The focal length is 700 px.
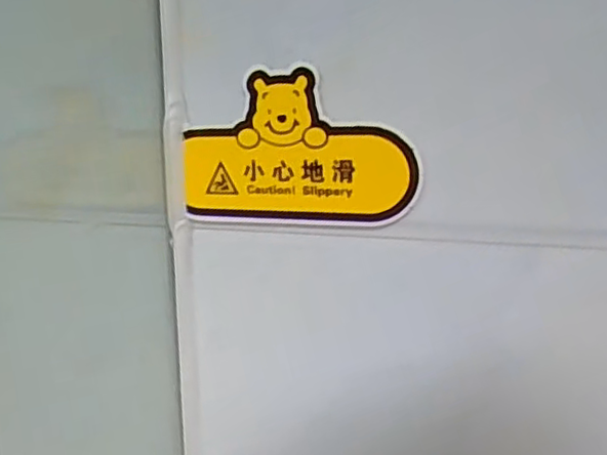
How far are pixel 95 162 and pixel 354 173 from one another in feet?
0.415

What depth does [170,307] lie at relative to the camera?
0.318 metres

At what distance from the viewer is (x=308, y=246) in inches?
12.20

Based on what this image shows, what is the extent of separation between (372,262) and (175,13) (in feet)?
0.450

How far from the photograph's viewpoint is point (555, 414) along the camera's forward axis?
283 mm

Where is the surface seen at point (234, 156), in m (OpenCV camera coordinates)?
(-0.030, -0.031, 0.300)

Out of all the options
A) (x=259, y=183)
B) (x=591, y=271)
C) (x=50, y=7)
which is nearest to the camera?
(x=591, y=271)

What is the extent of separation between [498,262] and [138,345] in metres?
0.170

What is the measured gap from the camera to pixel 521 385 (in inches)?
11.24

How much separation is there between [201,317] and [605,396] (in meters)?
0.175

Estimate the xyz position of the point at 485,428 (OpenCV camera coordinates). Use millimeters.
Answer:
(76, 84, 294)

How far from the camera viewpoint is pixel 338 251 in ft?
1.004

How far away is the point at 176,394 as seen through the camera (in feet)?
1.064

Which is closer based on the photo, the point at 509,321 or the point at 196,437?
the point at 509,321

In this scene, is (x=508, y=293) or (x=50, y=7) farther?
(x=50, y=7)

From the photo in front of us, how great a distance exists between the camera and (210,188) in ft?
1.004

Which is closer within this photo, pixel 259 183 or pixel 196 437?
pixel 259 183

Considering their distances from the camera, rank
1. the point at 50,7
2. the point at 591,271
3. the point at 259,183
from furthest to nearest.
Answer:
the point at 50,7, the point at 259,183, the point at 591,271

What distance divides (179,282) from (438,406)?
128mm

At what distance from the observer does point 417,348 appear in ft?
0.983

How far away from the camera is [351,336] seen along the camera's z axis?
0.311 m

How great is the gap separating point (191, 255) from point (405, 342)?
0.341 feet

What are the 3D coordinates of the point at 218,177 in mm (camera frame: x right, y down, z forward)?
(-37, -22, 304)
